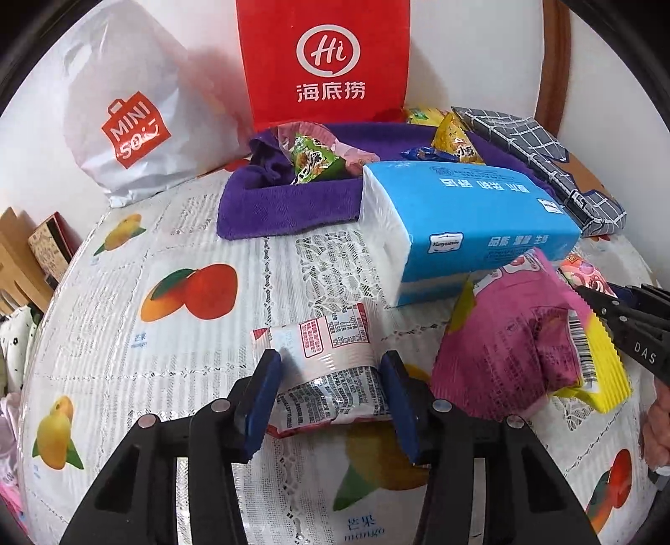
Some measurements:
Question: what depth is pixel 203,175 at
[m]
Answer: 0.303 meters.

Question: For this image, determine the depth of pixel 416,155. [m]
Answer: 0.281 meters.

Question: Q: distance between pixel 127,400 and pixel 495,244, in m?
Answer: 0.235 meters.

Question: Please tell me the depth of pixel 514,172 as seen from the camera. [m]
Answer: 0.158 meters.

Question: What depth does the camera see pixel 127,400 at, in m?
Answer: 0.112 meters.

Question: How far into the scene is pixel 420,143, counting from the camera, in m?
Answer: 0.323 meters.

